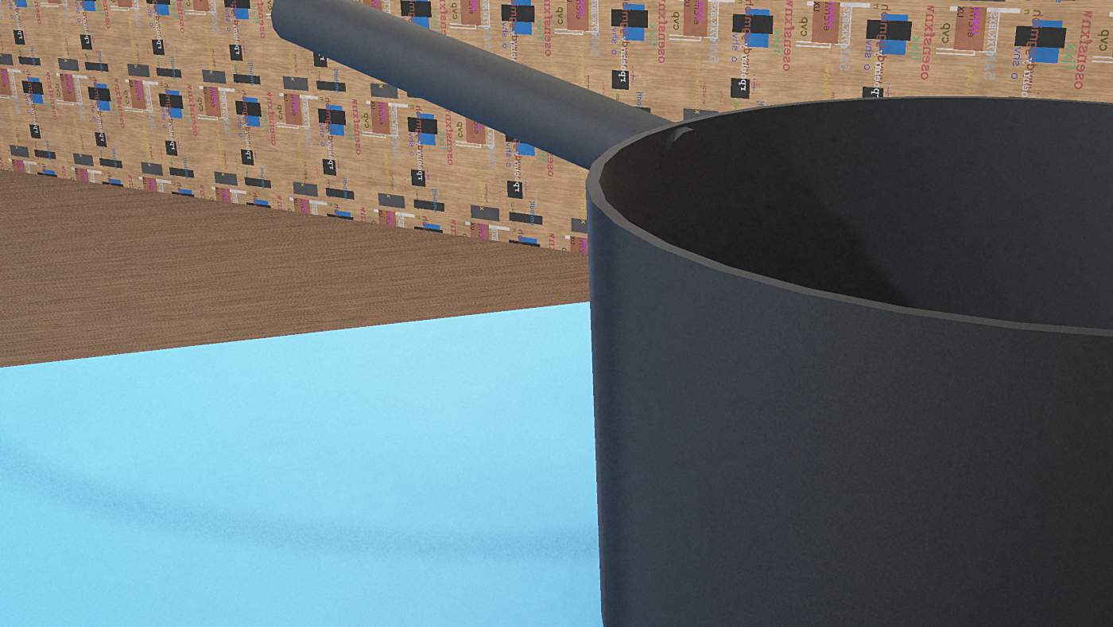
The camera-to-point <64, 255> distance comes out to 3.05 metres.
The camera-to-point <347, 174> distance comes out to 3.27 metres.
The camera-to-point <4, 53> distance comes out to 3.77 metres.
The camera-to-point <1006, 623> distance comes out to 0.20 metres.
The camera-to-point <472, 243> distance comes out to 3.08 metres.
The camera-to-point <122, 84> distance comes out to 3.57 metres.
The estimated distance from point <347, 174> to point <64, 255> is 0.74 metres.
